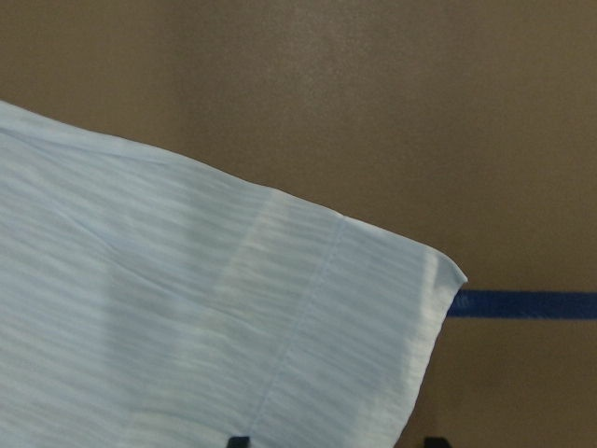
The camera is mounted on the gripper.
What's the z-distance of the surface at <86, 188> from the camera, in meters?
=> It's about 0.160 meters away.
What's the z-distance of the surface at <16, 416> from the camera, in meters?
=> It's about 0.155 meters away.
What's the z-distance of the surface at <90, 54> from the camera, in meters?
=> It's about 0.163 meters away.
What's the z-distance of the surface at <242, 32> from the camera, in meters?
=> It's about 0.163 meters away.
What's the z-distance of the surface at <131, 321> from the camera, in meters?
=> It's about 0.156 meters away.
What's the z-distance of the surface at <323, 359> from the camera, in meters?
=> It's about 0.156 meters away.
